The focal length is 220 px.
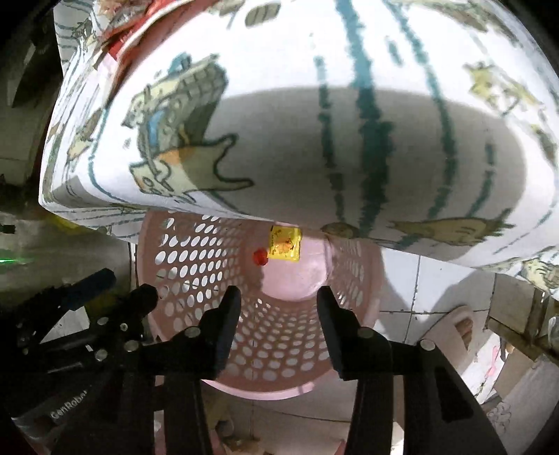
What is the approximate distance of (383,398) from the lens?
0.04m

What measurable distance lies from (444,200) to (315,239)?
0.32 metres

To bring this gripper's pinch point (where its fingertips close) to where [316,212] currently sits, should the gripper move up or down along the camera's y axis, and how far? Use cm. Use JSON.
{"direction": "up", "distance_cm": 4.3}

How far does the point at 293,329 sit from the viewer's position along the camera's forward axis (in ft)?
0.92

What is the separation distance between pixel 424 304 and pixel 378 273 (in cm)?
28.5

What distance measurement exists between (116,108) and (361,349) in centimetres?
14.3

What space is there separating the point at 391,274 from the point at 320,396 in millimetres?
300

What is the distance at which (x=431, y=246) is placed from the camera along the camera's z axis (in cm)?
6.9

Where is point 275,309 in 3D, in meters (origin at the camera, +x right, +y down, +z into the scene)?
(-0.006, 0.126, 0.357)

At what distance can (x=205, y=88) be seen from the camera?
4.7cm

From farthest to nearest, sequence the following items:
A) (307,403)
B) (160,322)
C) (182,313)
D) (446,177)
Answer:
(307,403) → (182,313) → (160,322) → (446,177)

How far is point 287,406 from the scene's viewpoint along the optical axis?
386mm

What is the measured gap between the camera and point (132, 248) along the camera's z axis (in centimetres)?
43.9

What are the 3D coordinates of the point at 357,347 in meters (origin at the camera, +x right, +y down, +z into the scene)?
(0.030, 0.042, 0.070)

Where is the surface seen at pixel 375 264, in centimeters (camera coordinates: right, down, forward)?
(6.8, 2.0, 14.0)

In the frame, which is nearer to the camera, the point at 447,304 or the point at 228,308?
the point at 228,308

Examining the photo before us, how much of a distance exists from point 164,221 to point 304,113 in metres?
0.23

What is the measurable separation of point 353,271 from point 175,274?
214 millimetres

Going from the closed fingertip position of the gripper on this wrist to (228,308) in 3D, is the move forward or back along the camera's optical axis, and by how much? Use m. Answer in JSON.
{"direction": "back", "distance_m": 0.029}

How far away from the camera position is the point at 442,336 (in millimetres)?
290

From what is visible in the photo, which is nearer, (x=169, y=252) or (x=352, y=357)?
(x=352, y=357)

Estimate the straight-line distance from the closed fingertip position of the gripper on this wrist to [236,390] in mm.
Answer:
132

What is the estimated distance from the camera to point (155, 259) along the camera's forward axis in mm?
222

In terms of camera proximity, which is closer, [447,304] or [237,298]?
[237,298]

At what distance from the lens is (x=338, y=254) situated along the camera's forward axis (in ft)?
1.10

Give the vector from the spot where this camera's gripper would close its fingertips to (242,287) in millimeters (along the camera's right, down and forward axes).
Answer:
(-68, 56, 248)

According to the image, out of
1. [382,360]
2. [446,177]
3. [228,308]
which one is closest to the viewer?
[446,177]
